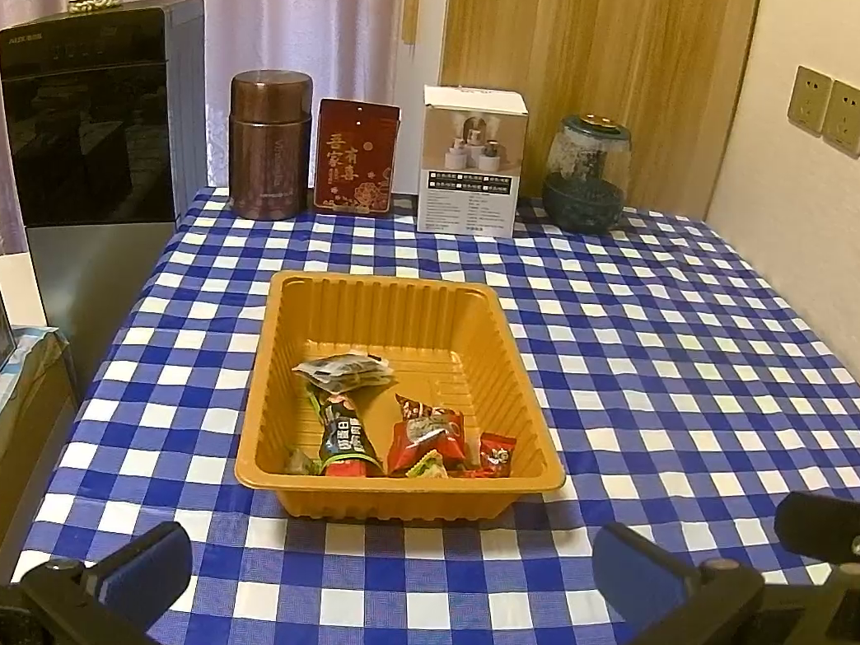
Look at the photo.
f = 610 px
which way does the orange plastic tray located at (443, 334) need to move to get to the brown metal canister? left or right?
left
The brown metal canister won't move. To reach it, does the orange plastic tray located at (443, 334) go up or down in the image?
up
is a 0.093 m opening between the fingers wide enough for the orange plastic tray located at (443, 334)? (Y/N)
N
